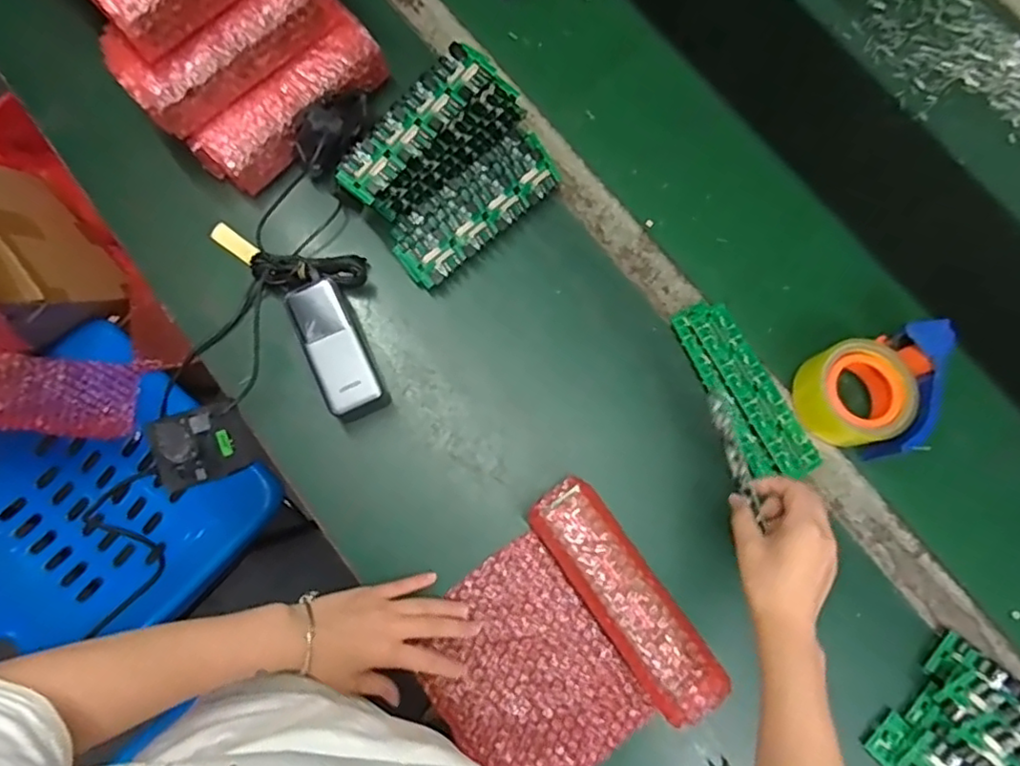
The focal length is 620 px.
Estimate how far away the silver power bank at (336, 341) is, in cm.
60.0
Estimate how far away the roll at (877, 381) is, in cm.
59.4
